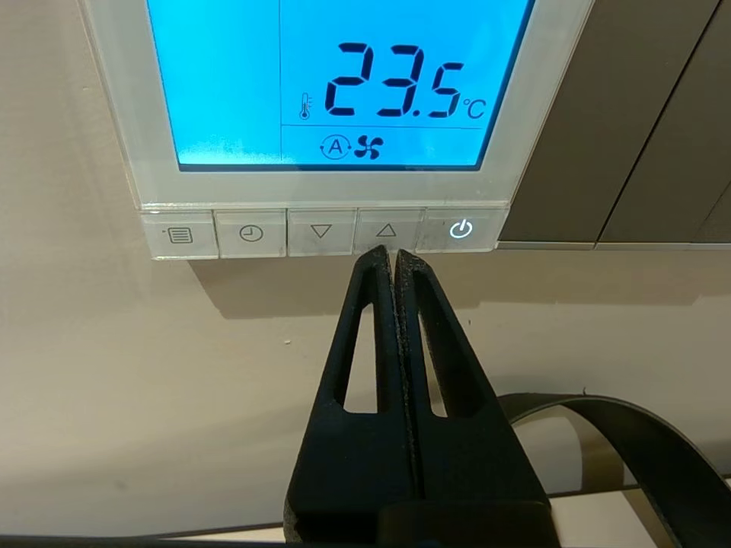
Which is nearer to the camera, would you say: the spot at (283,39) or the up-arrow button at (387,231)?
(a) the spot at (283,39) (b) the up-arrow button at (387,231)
(a)

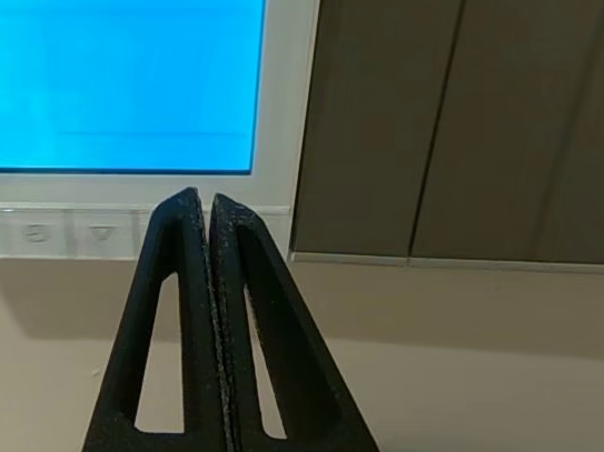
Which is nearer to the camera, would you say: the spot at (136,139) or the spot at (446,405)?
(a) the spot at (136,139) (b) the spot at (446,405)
(a)

